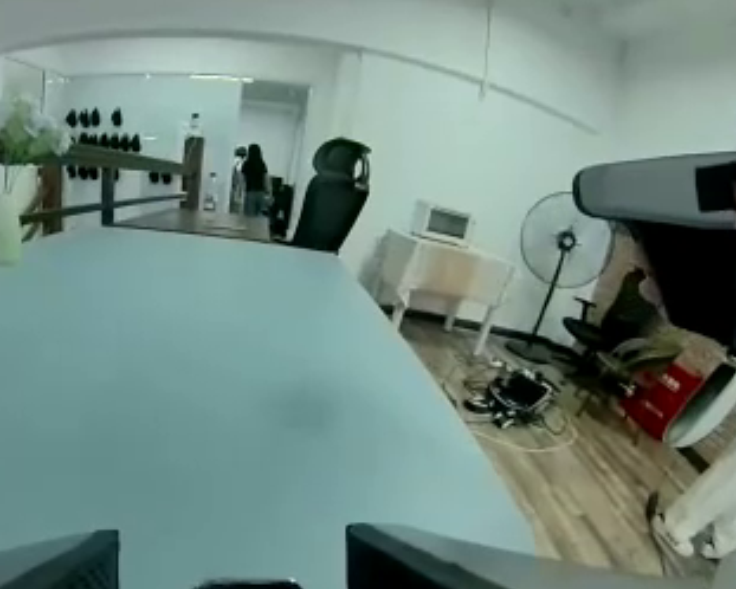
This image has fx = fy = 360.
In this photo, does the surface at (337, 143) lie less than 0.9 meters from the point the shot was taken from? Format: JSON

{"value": false}

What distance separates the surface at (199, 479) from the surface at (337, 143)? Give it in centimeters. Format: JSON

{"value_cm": 137.6}

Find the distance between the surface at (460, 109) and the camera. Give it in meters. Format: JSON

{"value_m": 3.025}

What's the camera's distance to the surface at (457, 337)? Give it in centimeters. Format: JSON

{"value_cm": 320.5}

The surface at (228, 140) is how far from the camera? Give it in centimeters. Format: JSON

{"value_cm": 415.6}

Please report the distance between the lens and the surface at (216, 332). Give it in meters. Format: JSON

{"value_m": 0.375}

